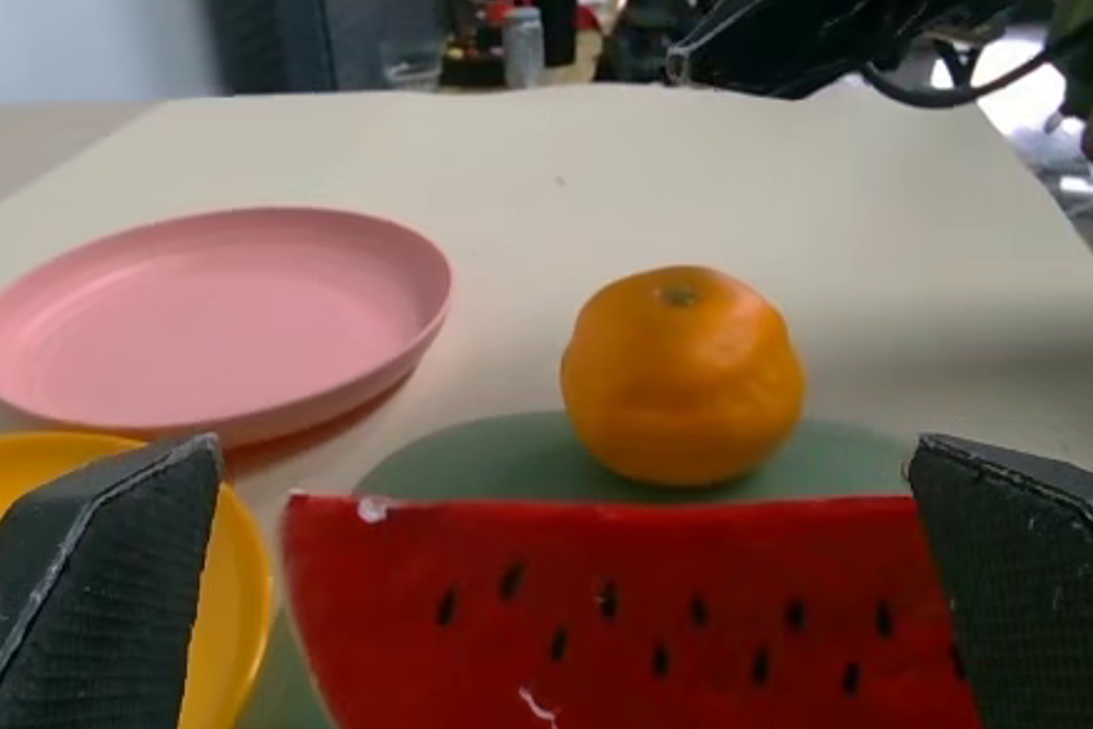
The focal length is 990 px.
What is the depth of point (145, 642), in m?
0.08
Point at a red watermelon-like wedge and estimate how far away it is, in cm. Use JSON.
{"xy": [660, 715], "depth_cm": 17.1}
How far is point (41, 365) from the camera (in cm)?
40.4
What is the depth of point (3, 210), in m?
0.61
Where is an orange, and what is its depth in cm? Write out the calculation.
Location: (682, 368)
Edges: (562, 376), (804, 376)
Apparent size = 804 - 562 = 242 px
Physical size ≈ 7.2 cm
Distance = focal length * physical size / apparent size = 990 * 7.2 / 242 = 29.5 cm
